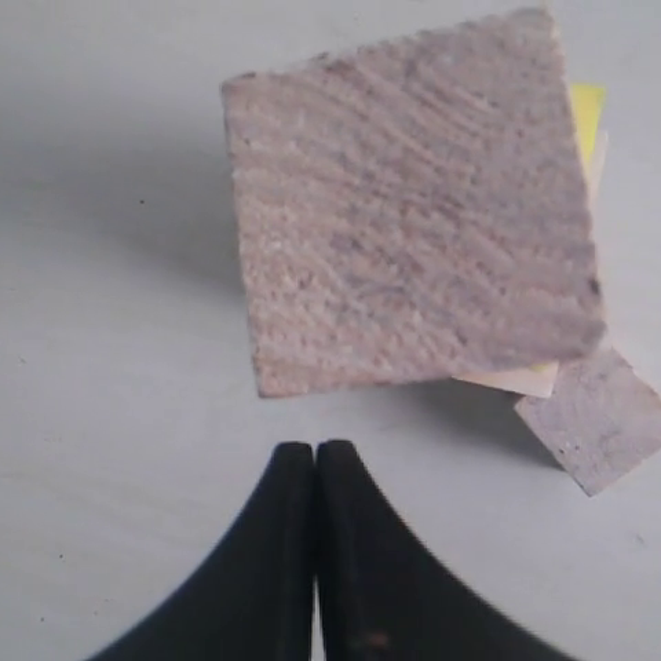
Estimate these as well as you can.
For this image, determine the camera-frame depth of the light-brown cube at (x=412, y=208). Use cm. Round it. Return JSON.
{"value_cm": 10}
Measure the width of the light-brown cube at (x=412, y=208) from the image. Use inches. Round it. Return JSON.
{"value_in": 2}
